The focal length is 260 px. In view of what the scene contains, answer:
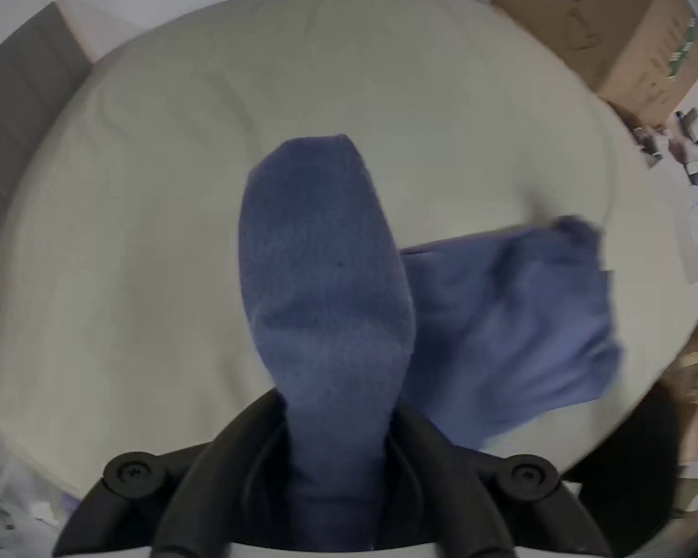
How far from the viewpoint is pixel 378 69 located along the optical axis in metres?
0.297

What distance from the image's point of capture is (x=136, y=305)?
0.208m

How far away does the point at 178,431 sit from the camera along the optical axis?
180mm

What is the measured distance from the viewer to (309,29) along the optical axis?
0.342 metres

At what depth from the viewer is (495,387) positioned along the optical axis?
197mm

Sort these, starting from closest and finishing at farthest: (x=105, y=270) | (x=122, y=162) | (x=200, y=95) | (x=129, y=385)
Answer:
(x=129, y=385) < (x=105, y=270) < (x=122, y=162) < (x=200, y=95)

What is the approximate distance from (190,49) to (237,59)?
0.196 m

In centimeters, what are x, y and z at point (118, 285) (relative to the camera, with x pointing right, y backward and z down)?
(-24.6, -21.2, 1.4)

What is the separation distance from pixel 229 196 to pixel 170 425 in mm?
231

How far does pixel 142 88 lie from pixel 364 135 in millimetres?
473

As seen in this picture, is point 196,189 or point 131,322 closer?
point 131,322

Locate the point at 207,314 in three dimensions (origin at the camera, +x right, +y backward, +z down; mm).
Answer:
(-123, -209, 33)

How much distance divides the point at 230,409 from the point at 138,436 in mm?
117

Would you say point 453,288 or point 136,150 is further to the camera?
point 136,150

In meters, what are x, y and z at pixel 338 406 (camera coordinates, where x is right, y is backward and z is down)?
(-0.003, -0.070, 0.036)

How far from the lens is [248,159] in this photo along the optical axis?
0.250 metres

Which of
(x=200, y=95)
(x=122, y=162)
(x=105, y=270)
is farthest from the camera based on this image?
(x=200, y=95)

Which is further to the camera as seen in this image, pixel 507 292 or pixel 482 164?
pixel 482 164

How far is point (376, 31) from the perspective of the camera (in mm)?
337

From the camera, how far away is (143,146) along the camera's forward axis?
26.3 cm

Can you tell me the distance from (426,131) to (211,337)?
308mm

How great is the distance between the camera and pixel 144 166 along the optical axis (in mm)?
253

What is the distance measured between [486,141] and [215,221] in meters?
0.320
